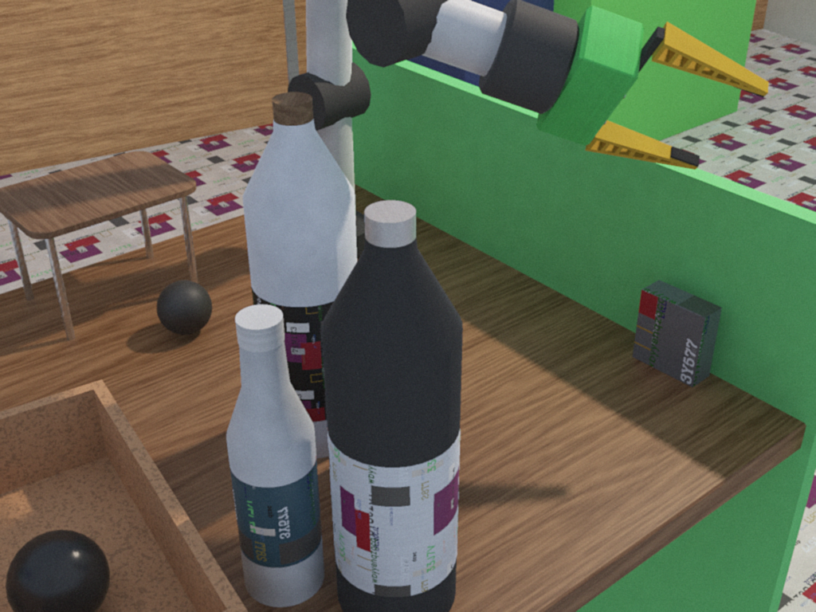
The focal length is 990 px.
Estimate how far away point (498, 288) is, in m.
1.116
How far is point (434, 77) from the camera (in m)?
1.159
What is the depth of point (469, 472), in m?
0.850
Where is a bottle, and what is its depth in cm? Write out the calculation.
Position in the image: (394, 424)
Edges: (326, 406), (460, 406)
Apparent size = 460 - 326 = 134 px
Real size ~ 8.4 cm
Distance from the camera = focal length * real size / apparent size = 990 * 8.4 / 134 = 62.1 cm
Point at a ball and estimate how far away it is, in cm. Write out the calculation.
Position in the image: (184, 307)
Edges: (156, 307), (211, 307)
Apparent size = 211 - 156 = 55 px
Real size ~ 5.5 cm
Distance from the camera = focal length * real size / apparent size = 990 * 5.5 / 55 = 99.0 cm
